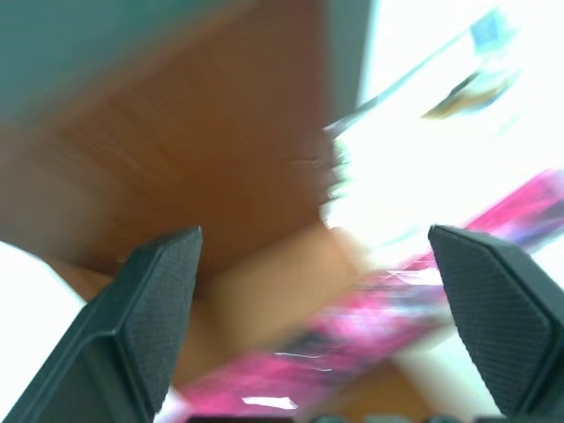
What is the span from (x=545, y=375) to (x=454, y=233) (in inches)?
1.54

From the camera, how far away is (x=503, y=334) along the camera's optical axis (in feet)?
0.231

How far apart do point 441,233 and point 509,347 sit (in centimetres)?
3.8

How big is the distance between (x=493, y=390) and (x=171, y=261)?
3.03 inches

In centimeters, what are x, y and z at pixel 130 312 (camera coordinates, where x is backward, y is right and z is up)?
(-6.2, -2.7, -1.8)

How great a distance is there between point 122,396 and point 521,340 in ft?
0.250

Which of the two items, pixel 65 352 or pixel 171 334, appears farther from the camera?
pixel 171 334

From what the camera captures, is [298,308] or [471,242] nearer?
[471,242]

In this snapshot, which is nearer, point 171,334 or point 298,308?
point 171,334

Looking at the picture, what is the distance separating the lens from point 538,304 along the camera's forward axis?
0.062 metres

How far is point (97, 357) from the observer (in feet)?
0.192

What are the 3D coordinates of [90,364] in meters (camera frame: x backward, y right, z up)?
(-0.057, -0.032, -0.025)

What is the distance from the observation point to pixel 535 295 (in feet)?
0.207

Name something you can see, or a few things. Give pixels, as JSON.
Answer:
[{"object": "book", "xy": [389, 322]}]

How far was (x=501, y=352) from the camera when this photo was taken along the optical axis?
71 millimetres

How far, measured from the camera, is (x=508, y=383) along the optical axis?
0.229ft

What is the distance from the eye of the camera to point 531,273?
0.069 meters

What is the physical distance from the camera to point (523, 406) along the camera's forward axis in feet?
0.215
